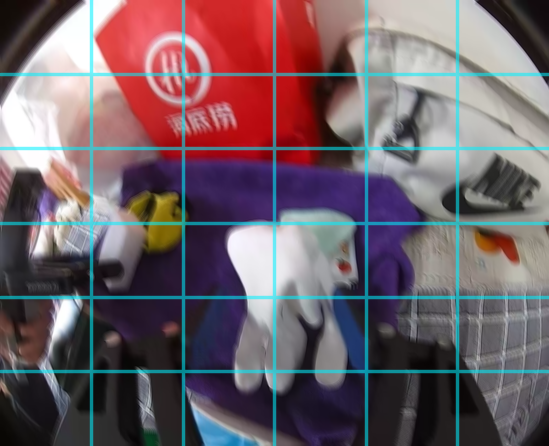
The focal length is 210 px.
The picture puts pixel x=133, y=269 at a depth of 8 inches.
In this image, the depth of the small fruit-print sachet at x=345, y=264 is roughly 7 inches.
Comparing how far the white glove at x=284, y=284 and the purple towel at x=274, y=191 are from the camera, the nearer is the white glove.
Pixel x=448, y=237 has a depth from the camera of 6 inches.
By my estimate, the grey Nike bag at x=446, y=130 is 4 inches from the camera.
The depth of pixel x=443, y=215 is 6 inches.
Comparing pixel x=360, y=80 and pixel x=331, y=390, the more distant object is pixel x=360, y=80.
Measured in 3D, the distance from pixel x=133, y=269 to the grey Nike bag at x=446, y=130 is 13 inches.
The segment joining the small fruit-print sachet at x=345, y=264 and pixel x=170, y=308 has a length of 6 inches.
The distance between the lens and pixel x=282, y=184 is 8 inches.
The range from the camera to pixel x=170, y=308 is 7 inches.
